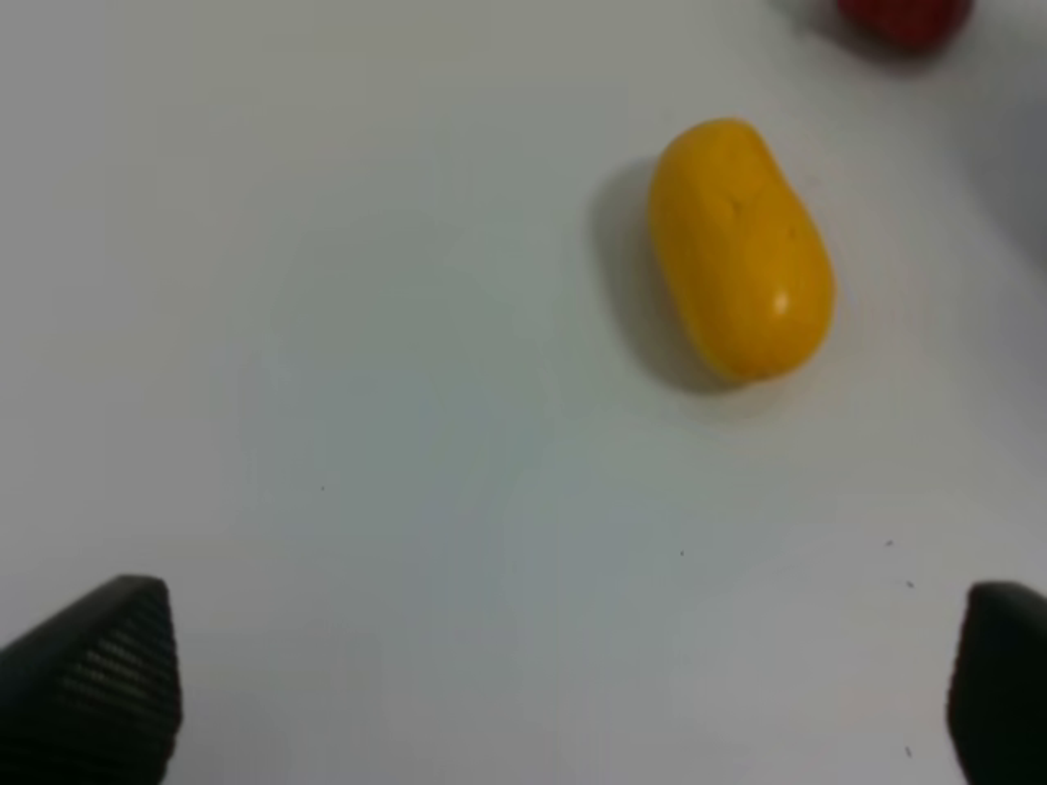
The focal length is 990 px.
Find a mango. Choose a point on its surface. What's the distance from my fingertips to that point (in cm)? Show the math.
Where the fingertips would meet: pixel (559, 640), depth ≈ 12.4 cm
Mango: pixel (740, 249), depth ≈ 35.9 cm
Ahead = object depth − fingertip depth = 35.9 − 12.4 = 23.5 cm
Right of the fingertips ≈ 7.2 cm
Down from the fingertips ≈ -8.4 cm
Distance = √(ahead² + right² + down²) = √(23.5² + 7.2² + (-8.4)²) = 26.0 cm
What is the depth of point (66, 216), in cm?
42.4
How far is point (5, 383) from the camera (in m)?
0.38
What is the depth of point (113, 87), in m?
0.46
